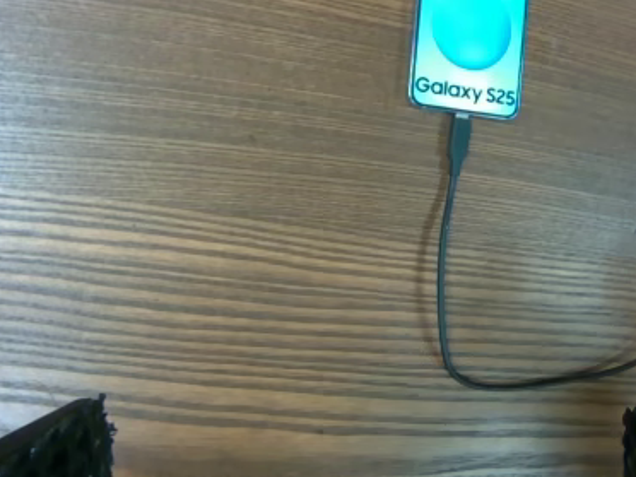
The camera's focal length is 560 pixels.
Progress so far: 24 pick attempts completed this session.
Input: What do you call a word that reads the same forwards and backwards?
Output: A palindrome
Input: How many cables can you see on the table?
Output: One
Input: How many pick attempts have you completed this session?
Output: 24 pick attempts
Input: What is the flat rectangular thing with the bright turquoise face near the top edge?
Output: A phone
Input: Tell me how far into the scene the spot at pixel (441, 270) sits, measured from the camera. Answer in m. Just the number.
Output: 0.333
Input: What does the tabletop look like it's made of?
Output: Wood, or a wood-look finish
